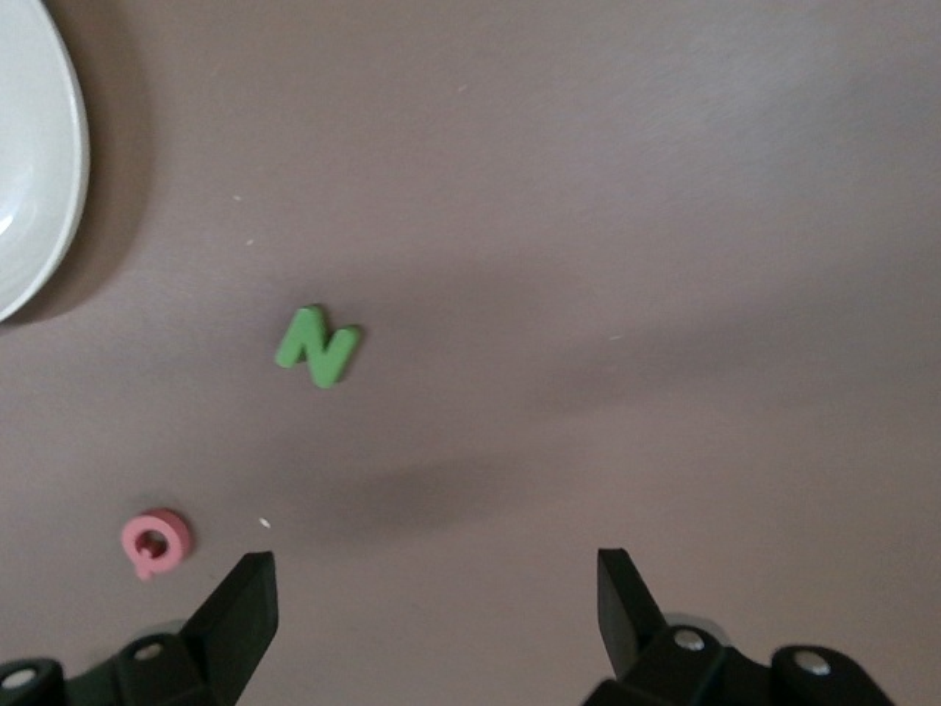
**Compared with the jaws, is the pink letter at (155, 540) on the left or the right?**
left

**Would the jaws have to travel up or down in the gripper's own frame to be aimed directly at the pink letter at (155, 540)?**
down

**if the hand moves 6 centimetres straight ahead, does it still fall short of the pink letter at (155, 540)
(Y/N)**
Y

